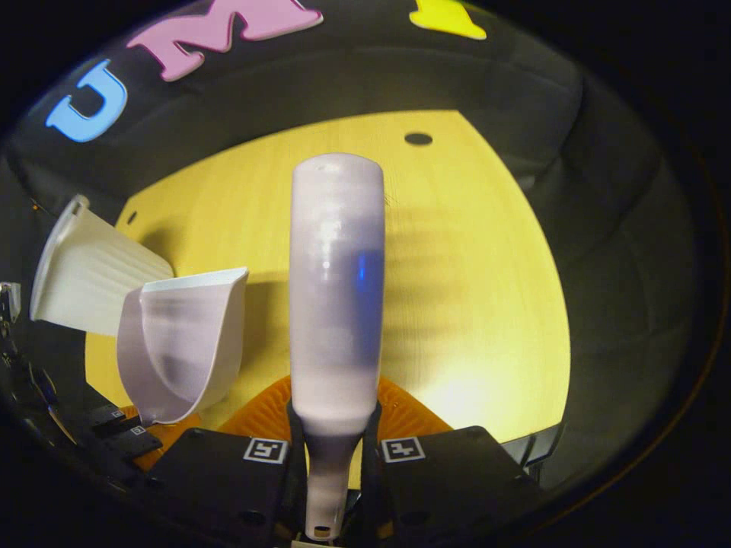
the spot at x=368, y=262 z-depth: 0.090 m
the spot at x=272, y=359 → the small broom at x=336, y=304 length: 0.203 m
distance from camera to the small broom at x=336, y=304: 0.086 m
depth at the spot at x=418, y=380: 0.215 m
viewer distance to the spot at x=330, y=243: 0.086 m
